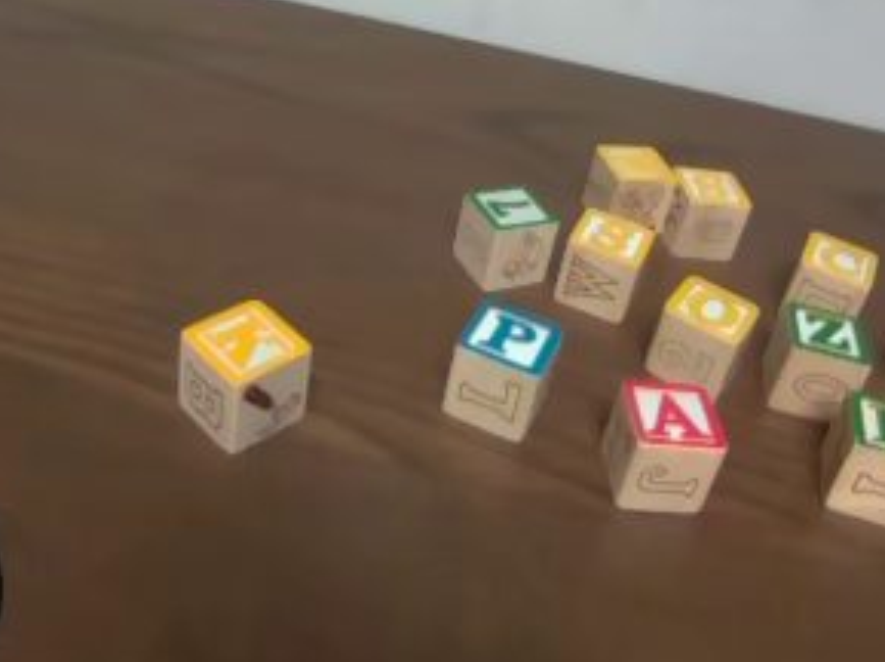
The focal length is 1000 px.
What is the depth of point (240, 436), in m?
0.307
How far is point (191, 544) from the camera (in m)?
0.280
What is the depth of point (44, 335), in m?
0.338
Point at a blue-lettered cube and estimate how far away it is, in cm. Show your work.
Position in the image: (506, 347)
Opposite edges: (479, 429), (521, 313)
Span in the image = √((521 - 479)² + (429 - 313)²) = 123 px
Physical span ≈ 4.1 cm
Depth = focal length · physical span / span in the image = 1000 · 4.1 / 123 = 33.3 cm
